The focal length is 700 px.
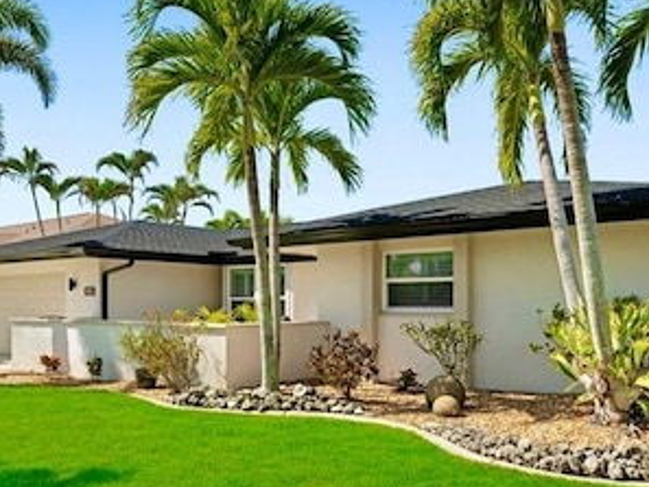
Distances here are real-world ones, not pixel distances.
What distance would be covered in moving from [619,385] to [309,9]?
23.2ft

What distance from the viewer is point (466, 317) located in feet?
42.2

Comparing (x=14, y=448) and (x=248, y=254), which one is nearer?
(x=14, y=448)

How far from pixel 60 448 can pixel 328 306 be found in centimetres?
757

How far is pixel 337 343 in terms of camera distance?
12268 mm

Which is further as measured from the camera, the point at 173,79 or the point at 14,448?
the point at 173,79

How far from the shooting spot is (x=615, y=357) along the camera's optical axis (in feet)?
27.3

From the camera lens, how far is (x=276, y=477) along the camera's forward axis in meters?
6.73

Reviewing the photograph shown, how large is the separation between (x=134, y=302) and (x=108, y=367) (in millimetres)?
3324

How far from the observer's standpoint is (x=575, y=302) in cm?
924

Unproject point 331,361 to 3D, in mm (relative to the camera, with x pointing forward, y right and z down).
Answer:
(11870, 108, 2034)

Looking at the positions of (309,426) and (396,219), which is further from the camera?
(396,219)

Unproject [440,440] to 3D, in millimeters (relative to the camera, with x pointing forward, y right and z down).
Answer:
(8428, 1408, 2409)

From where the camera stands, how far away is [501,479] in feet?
21.7

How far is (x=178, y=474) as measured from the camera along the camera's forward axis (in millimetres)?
6825

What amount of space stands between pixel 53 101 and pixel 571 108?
44.9 feet

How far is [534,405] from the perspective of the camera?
10.7 m

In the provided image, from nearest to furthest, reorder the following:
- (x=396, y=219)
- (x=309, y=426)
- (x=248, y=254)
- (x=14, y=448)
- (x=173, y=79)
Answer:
(x=14, y=448), (x=309, y=426), (x=173, y=79), (x=396, y=219), (x=248, y=254)

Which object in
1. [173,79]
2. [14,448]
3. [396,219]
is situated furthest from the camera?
[396,219]

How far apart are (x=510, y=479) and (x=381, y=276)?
7.59m

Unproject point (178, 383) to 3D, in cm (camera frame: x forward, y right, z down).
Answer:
(1327, -281, 270)

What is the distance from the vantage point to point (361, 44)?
11492 mm

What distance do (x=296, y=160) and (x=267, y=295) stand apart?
274 cm
